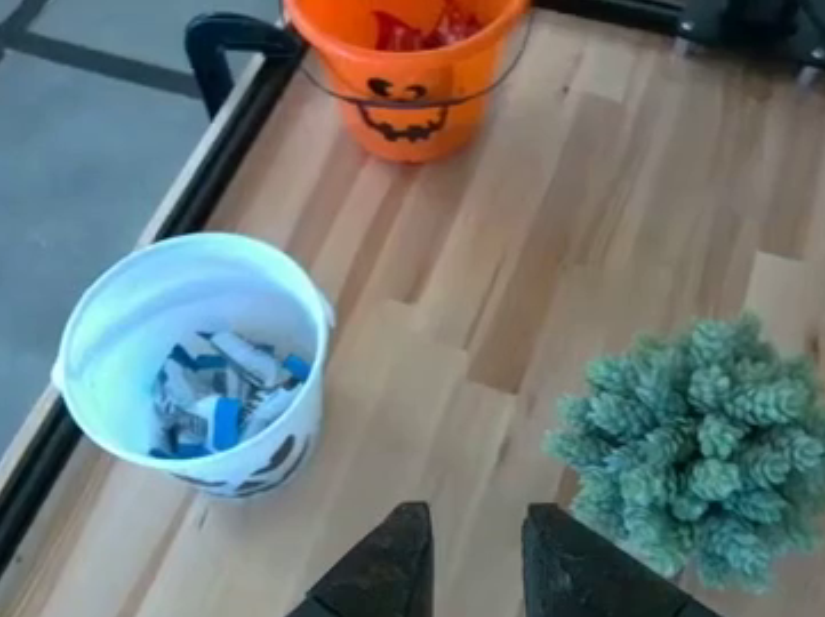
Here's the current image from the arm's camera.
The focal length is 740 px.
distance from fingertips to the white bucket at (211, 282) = 39.3 centimetres
